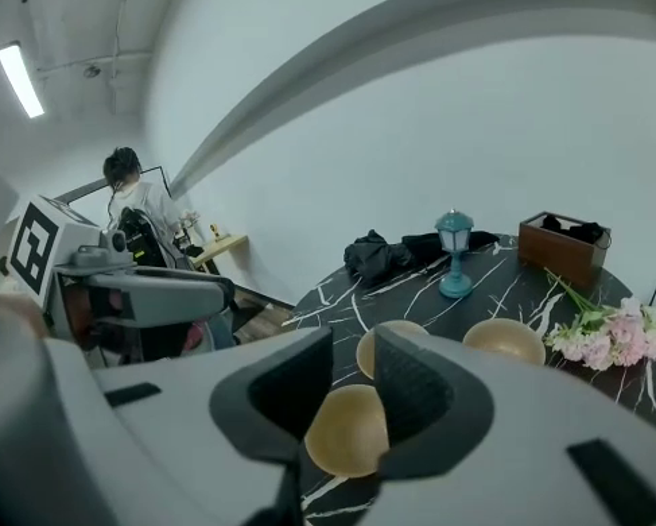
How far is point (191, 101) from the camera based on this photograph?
106.2cm

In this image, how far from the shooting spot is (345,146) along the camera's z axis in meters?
0.739

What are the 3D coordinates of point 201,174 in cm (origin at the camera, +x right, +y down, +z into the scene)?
(-126.4, -81.1, 173.7)

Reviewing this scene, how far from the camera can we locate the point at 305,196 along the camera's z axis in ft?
3.347

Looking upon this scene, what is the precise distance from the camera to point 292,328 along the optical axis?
19.23 inches

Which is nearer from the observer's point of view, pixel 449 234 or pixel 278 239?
pixel 449 234

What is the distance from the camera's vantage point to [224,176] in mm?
1454

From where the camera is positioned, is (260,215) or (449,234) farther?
(260,215)

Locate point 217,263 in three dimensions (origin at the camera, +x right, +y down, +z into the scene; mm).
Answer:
(-1443, 40, 2562)

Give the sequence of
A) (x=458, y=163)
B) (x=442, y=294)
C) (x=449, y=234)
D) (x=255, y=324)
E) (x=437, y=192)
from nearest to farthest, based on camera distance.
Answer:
(x=449, y=234) → (x=442, y=294) → (x=458, y=163) → (x=437, y=192) → (x=255, y=324)

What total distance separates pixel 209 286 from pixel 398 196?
2.384 feet

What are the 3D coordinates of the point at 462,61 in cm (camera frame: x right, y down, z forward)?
(38.9, -58.8, 34.1)

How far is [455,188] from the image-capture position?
570mm

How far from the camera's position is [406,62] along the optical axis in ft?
1.435

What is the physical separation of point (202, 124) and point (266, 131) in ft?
1.799

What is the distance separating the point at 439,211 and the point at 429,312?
1.411ft

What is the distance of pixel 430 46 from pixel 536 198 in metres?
0.600

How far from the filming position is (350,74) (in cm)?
56.2

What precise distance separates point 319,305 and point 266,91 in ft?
3.124

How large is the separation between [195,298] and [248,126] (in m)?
1.276

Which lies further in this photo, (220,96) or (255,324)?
(255,324)

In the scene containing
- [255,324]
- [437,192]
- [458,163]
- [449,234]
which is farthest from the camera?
[255,324]

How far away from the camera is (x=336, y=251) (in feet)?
3.558
